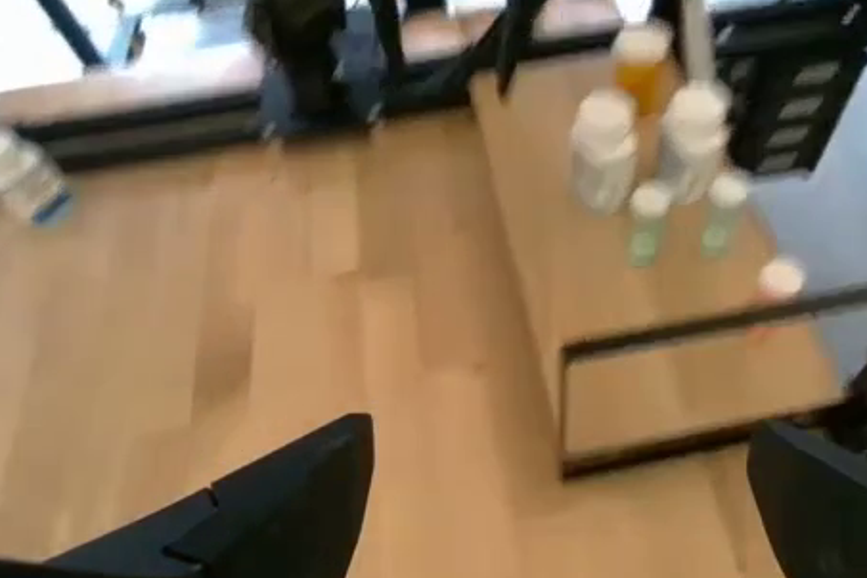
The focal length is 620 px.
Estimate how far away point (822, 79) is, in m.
0.69
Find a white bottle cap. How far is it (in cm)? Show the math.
Pixel: (644, 39)
Opposite edges: (613, 43), (670, 43)
Apparent size = 670 - 613 = 57 px
Real size ~ 4.8 cm
Distance = focal length * real size / apparent size = 620 * 4.8 / 57 = 52.2 cm
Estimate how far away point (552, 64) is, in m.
0.62
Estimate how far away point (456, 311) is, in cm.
52.3
